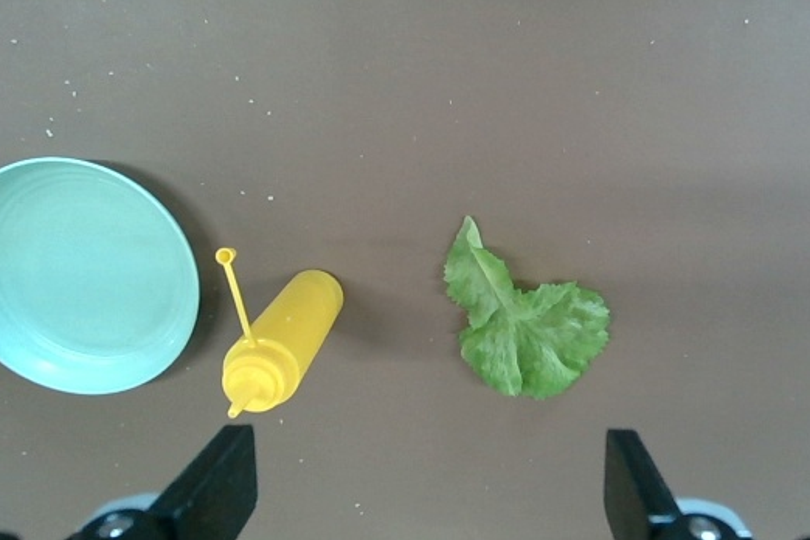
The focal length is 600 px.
(1) Which way would you flick the ruffled green lettuce leaf, right or left from the camera's view, to widen its gap to the yellow plastic squeeze bottle at <283, 342>?
A) left
B) right
Solution: B
(2) Counting the ruffled green lettuce leaf and the yellow plastic squeeze bottle at <283, 342>, how many lie further left in the image than the yellow plastic squeeze bottle at <283, 342>: none or one?
A) none
B) one
Solution: A
